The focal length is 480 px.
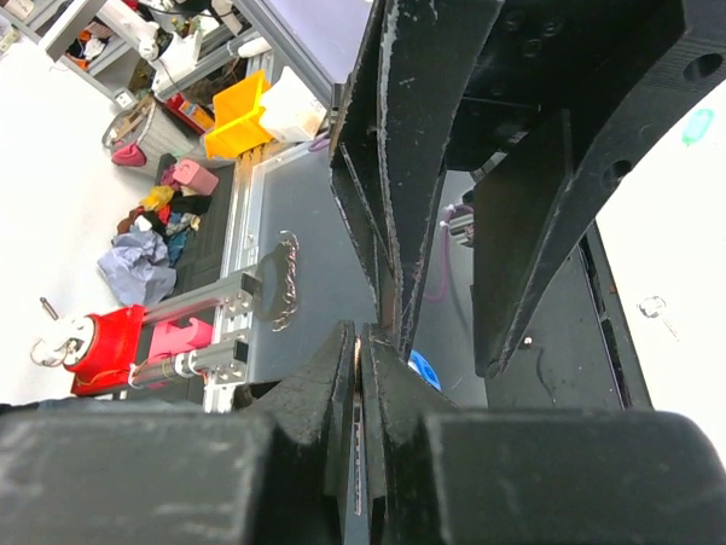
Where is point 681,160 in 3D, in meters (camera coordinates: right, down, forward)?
(0.355, -0.125, 0.521)

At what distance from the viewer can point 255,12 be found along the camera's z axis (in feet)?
2.138

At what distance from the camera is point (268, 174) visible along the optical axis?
924 millimetres

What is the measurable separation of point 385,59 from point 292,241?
0.706 m

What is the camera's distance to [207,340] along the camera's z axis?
0.813 metres

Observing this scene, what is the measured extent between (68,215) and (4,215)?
0.279 meters

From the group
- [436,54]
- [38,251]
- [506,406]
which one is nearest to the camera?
[436,54]

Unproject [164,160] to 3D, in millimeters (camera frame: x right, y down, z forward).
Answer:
(-1104, -626, 2647)

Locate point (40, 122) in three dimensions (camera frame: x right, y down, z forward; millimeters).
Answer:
(-1568, -728, 2298)

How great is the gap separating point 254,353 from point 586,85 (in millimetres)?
686

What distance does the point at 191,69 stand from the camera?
49.37 inches

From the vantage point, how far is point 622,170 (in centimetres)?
13.2

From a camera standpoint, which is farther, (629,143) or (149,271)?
(149,271)

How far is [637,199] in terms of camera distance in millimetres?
530

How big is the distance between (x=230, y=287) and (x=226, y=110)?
40.2cm

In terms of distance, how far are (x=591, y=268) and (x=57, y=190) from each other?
247.9 centimetres

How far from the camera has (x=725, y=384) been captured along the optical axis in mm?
419

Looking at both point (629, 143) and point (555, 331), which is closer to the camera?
point (629, 143)

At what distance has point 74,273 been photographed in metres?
2.222

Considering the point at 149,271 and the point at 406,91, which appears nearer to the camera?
the point at 406,91

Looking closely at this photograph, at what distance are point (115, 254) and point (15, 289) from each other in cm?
154.4

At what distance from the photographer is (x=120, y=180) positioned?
259.4cm

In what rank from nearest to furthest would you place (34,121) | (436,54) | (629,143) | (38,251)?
(436,54)
(629,143)
(38,251)
(34,121)
